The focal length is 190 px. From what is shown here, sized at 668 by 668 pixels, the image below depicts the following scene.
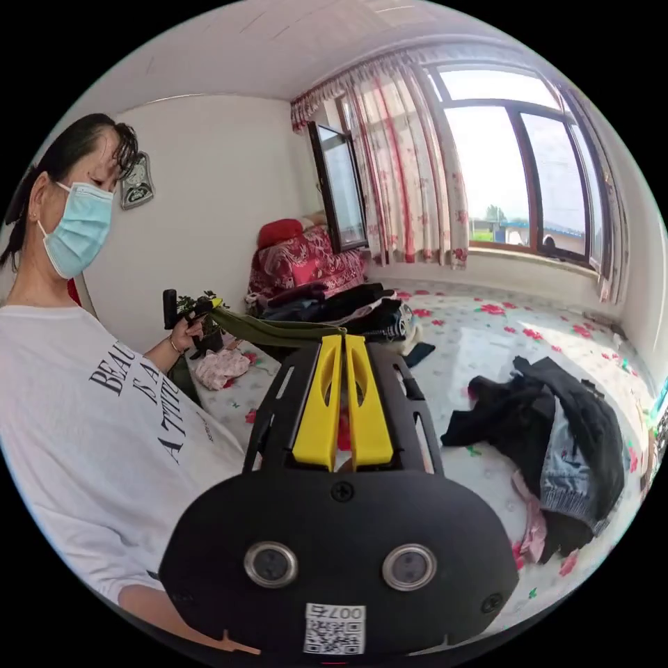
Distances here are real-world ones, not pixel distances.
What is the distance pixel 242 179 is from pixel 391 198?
1.711 meters

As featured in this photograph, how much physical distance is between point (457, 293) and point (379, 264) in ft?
3.361

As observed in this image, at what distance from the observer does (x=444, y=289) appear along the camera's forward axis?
1.925m

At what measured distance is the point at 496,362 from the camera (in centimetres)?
82.8

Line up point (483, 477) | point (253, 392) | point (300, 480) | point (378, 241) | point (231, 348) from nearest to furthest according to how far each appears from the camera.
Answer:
point (300, 480) → point (483, 477) → point (253, 392) → point (231, 348) → point (378, 241)

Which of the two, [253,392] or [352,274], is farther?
[352,274]

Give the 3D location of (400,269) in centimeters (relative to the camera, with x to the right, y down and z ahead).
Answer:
(84.0, -86.0, 222.6)

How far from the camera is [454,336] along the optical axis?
3.666 ft

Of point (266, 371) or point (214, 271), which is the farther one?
point (214, 271)

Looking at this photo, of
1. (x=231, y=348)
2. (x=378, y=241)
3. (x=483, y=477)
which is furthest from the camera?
(x=378, y=241)

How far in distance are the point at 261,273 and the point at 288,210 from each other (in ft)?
3.170

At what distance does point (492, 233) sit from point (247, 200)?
2.808 m

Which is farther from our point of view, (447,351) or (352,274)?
(352,274)

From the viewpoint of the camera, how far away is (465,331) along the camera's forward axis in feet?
3.750

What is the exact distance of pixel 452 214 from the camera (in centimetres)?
148.7

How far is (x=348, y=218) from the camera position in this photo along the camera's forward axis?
7.283 feet

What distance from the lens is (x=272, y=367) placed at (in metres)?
1.157

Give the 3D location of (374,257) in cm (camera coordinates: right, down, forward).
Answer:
(54.2, -103.8, 232.0)

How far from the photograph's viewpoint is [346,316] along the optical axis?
1.001 metres

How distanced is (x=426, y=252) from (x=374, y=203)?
834 millimetres

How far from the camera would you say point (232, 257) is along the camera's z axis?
6.144 feet

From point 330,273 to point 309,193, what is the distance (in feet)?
4.440

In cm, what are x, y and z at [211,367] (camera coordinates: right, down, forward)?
(-78.0, 17.5, 112.9)
